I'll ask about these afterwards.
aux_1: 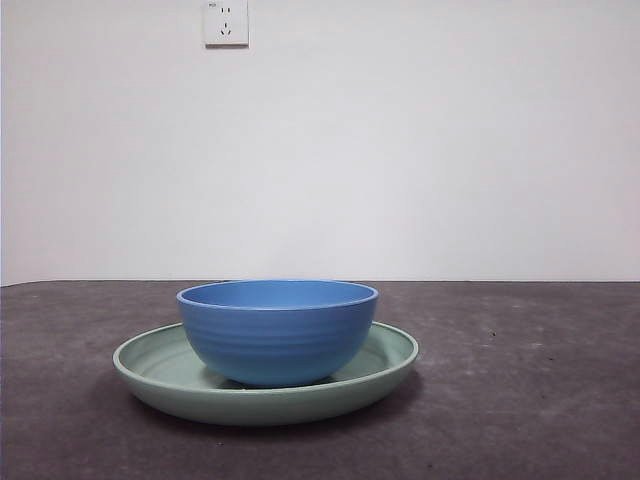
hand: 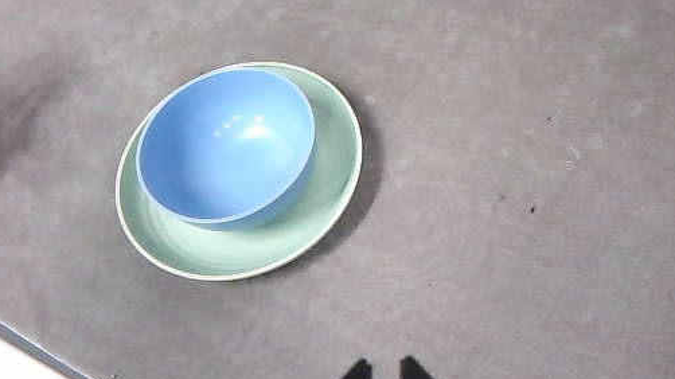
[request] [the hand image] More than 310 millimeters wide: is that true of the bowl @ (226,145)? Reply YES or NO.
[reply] NO.
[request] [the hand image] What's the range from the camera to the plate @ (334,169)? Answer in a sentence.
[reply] It's roughly 474 millimeters from the lens.
